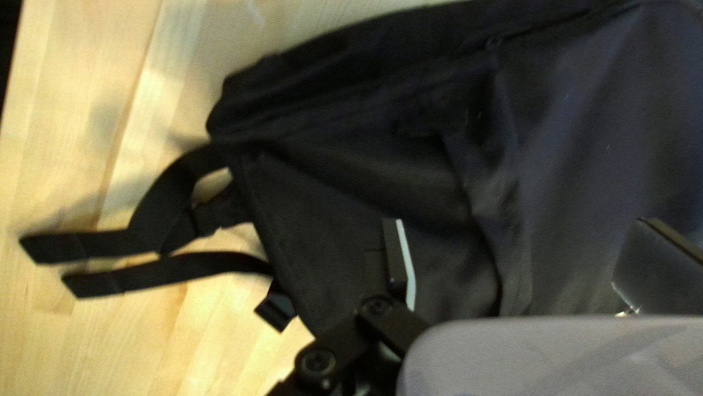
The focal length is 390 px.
Seen from the camera, of the surface at x=86, y=136 and the surface at x=98, y=305 the further one is the surface at x=98, y=305.
The surface at x=643, y=330 lies at a distance from the surface at x=98, y=305 of about 39.4 centimeters.
Along the camera's viewing axis, the surface at x=643, y=330 is 7.8 centimeters out.
distance from the surface at x=393, y=200 to the surface at x=533, y=370 is roughly 19.2 centimeters
The surface at x=86, y=136 lies at a distance from the surface at x=459, y=253 of about 28.5 centimeters.
The surface at x=281, y=199 is at a depth of 26.0 centimeters.
Given the surface at x=533, y=370 and the surface at x=393, y=200, the farther one from the lens is the surface at x=393, y=200.
